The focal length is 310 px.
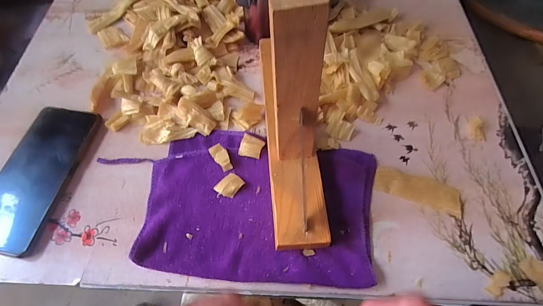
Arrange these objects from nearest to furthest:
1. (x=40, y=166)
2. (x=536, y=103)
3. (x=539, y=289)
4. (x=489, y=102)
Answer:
(x=539, y=289), (x=40, y=166), (x=489, y=102), (x=536, y=103)

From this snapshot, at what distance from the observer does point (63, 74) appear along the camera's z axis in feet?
1.29

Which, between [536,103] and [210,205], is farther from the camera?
[536,103]

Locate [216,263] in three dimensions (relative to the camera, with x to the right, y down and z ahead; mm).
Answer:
(-49, 96, 260)

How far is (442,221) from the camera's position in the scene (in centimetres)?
29.1

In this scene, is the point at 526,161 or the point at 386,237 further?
the point at 526,161

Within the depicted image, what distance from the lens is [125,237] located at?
280 mm

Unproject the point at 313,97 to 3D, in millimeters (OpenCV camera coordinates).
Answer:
(30, -40, 227)

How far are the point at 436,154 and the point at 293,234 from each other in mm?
182

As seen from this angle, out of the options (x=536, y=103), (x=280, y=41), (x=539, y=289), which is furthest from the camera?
(x=536, y=103)

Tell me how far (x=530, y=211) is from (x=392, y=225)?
0.424 ft

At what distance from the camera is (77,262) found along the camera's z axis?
26.8cm

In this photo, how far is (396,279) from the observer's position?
0.866 ft

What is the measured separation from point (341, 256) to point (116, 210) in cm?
21.9

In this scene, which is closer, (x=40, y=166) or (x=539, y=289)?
(x=539, y=289)

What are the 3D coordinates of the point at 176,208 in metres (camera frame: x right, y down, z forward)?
(-0.092, 0.054, 0.287)

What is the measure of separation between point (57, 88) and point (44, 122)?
0.07 metres

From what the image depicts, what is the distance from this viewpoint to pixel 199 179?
304mm

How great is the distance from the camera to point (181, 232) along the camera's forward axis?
0.902 ft

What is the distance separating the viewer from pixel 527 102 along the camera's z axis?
1.15 m

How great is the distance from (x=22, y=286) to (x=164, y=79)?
700 mm

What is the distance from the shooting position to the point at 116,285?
257mm

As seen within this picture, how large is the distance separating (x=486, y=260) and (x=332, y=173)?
15.1 cm
